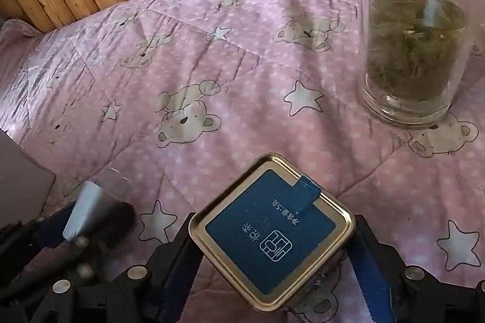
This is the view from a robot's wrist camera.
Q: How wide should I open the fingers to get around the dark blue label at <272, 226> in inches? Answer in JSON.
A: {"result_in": 1.6}
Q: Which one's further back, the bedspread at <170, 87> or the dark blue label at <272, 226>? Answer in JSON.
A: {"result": "bedspread"}
